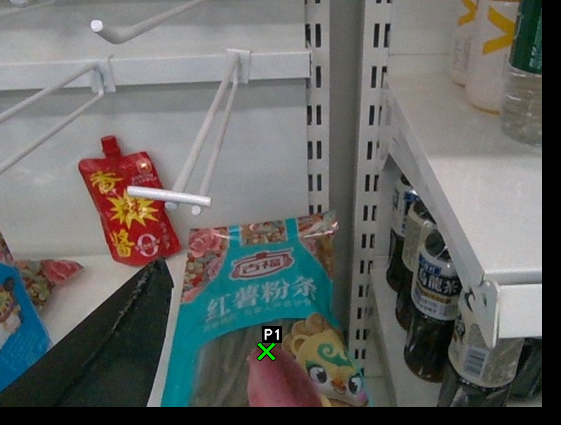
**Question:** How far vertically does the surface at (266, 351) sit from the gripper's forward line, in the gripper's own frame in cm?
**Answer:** Down: 29.4 cm

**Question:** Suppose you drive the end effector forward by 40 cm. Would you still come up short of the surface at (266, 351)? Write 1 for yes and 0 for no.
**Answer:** 0

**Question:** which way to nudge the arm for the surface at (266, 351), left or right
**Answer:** Left

